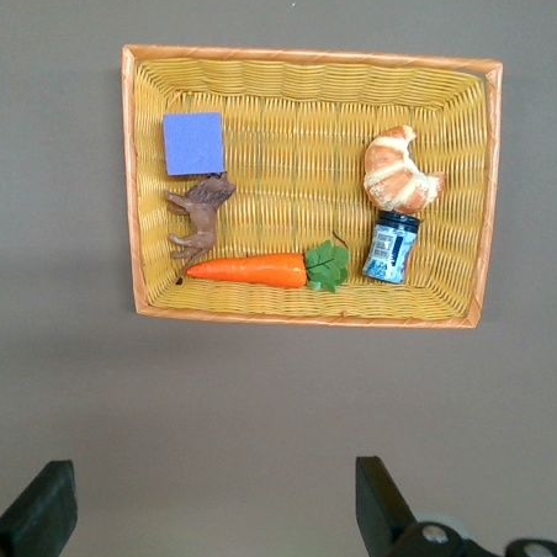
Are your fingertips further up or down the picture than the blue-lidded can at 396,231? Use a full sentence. The fingertips are further down in the picture.
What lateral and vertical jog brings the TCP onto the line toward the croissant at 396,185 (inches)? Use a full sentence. Aiming the tool tip at the croissant at 396,185 without moving forward requires 6.9 inches right and 5.3 inches up.
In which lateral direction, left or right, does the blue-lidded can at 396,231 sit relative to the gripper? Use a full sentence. The blue-lidded can at 396,231 is positioned to the gripper's right.
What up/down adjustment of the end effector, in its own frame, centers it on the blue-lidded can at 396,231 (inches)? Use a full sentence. In the tool frame, the vertical correction needed to align with the blue-lidded can at 396,231 is 3.3 inches up.
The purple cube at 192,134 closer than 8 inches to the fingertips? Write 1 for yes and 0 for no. 0
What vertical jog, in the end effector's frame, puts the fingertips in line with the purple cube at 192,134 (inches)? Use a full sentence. The up/down move of the end effector in its own frame that lines it up with the purple cube at 192,134 is 7.2 inches up.
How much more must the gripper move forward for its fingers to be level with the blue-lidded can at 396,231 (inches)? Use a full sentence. Along where the gripper points, the separation between its tips and the blue-lidded can at 396,231 is 15.1 inches.
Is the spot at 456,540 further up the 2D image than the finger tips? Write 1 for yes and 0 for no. 0.
